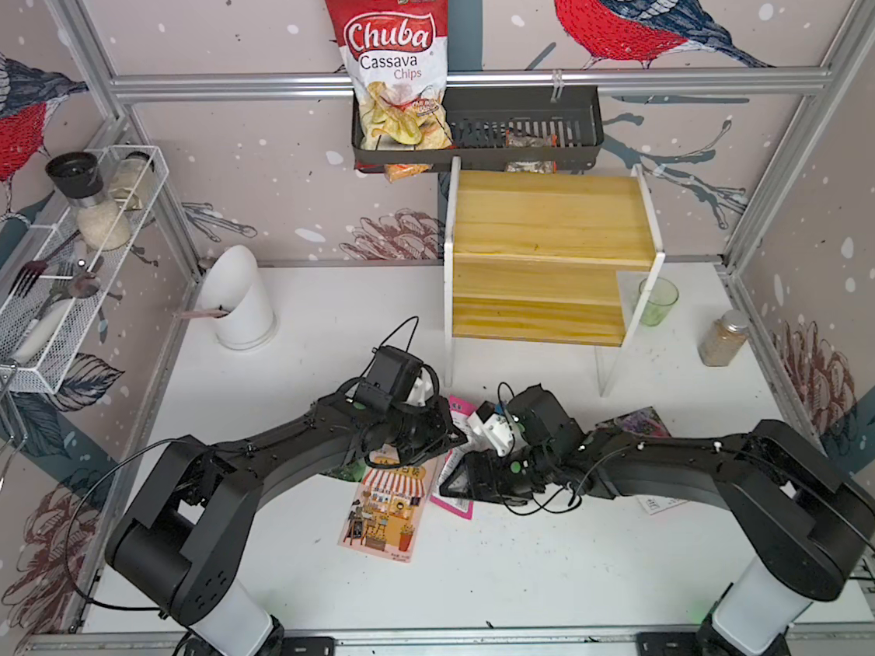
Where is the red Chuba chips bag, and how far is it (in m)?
(392, 39), 0.830 m
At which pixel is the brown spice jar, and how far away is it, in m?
(724, 339), 0.999 m
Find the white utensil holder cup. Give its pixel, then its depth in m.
(231, 280), 1.060 m
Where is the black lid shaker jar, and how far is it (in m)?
(100, 218), 0.793 m
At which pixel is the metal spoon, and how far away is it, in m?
(84, 285), 0.719 m
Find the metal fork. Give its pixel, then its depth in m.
(29, 275), 0.717 m
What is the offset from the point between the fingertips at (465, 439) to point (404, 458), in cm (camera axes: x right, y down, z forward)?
-9.1, 1.4, -5.9
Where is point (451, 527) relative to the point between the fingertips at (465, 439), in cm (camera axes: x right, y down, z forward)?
-2.2, 13.3, -0.7
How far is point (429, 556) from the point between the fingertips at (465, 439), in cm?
17.9
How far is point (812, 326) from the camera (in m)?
1.026
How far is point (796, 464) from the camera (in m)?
0.494
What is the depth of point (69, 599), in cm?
85.2
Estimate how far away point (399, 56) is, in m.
0.843
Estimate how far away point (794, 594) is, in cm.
48.9
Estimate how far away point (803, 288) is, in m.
1.093
